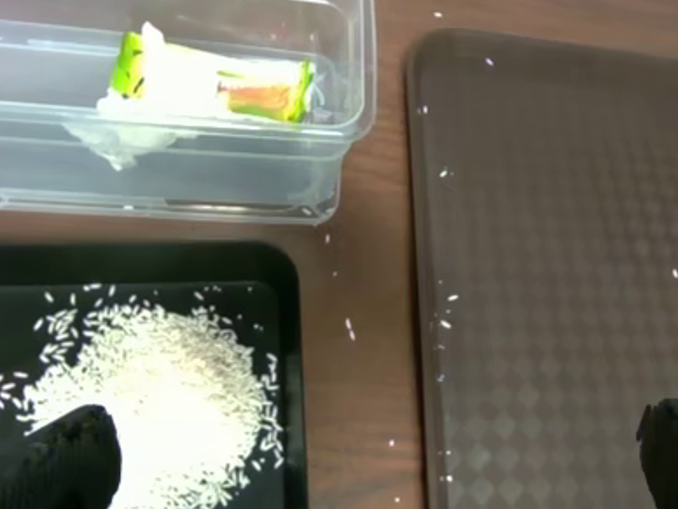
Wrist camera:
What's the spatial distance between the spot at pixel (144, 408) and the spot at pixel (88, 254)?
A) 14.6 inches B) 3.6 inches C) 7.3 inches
B) 3.6 inches
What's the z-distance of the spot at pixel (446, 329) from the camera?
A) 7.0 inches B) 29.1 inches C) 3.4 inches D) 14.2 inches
D) 14.2 inches
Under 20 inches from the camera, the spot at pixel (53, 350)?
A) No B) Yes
B) Yes
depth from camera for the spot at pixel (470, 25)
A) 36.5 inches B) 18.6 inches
B) 18.6 inches
